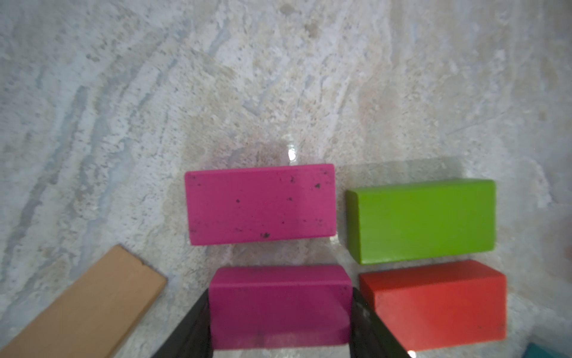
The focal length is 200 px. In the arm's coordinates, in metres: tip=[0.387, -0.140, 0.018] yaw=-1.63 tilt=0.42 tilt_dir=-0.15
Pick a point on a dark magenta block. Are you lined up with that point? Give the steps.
Dark magenta block: pixel (280, 316)
Going straight down, the gripper lands at: (281, 295)
Gap right in the picture: about -0.002 m
Gap up in the picture: about -0.001 m
Picture right, in the arm's axes = (cos(yaw), sin(yaw)) = (cos(-1.63), sin(-1.63)) = (-0.059, -0.998)
Picture up, in the arm's axes = (-sin(yaw), cos(yaw)) = (0.998, -0.059)
Move = gap right * picture right + gap up * picture up = -0.002 * (-0.059, -0.998) + (-0.001) * (0.998, -0.059) = (-0.001, 0.002) m
Target = tip + move = (0.387, -0.140) + (-0.001, 0.002) = (0.386, -0.138) m
Distance to move = sqrt((-0.001)^2 + 0.002^2) = 0.002 m
Lined up (within 0.02 m)? 0.002 < 0.02, so yes
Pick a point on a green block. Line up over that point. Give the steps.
Green block: pixel (424, 222)
Going straight down, the gripper lands at: (281, 295)
Gap right in the picture: about 0.060 m
Gap up in the picture: about 0.035 m
Picture right, in the arm's axes = (cos(yaw), sin(yaw)) = (cos(-1.63), sin(-1.63)) = (-0.059, -0.998)
Picture up, in the arm's axes = (-sin(yaw), cos(yaw)) = (0.998, -0.059)
Move = gap right * picture right + gap up * picture up = 0.060 * (-0.059, -0.998) + 0.035 * (0.998, -0.059) = (0.031, -0.062) m
Target = tip + move = (0.387, -0.140) + (0.031, -0.062) = (0.418, -0.202) m
Distance to move = sqrt(0.031^2 + (-0.062)^2) = 0.069 m
Already lined up (within 0.02 m)? 0.069 >= 0.02, so no
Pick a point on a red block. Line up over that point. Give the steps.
Red block: pixel (433, 305)
Going straight down, the gripper lands at: (281, 295)
Gap right in the picture: about 0.066 m
Gap up in the picture: about -0.001 m
Picture right, in the arm's axes = (cos(yaw), sin(yaw)) = (cos(-1.63), sin(-1.63)) = (-0.059, -0.998)
Picture up, in the arm's axes = (-sin(yaw), cos(yaw)) = (0.998, -0.059)
Move = gap right * picture right + gap up * picture up = 0.066 * (-0.059, -0.998) + (-0.001) * (0.998, -0.059) = (-0.005, -0.066) m
Target = tip + move = (0.387, -0.140) + (-0.005, -0.066) = (0.382, -0.206) m
Distance to move = sqrt((-0.005)^2 + (-0.066)^2) = 0.066 m
Already lined up (within 0.02 m)? 0.066 >= 0.02, so no
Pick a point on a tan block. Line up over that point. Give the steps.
Tan block: pixel (84, 306)
Going straight down, the gripper lands at: (281, 295)
Gap right in the picture: about -0.079 m
Gap up in the picture: about 0.005 m, ignoring height (the point only appears below the landing spot because of the viewpoint)
Picture right, in the arm's axes = (cos(yaw), sin(yaw)) = (cos(-1.63), sin(-1.63)) = (-0.059, -0.998)
Picture up, in the arm's axes = (-sin(yaw), cos(yaw)) = (0.998, -0.059)
Move = gap right * picture right + gap up * picture up = -0.079 * (-0.059, -0.998) + 0.005 * (0.998, -0.059) = (0.010, 0.079) m
Target = tip + move = (0.387, -0.140) + (0.010, 0.079) = (0.397, -0.061) m
Distance to move = sqrt(0.010^2 + 0.079^2) = 0.080 m
Already lined up (within 0.02 m)? 0.080 >= 0.02, so no
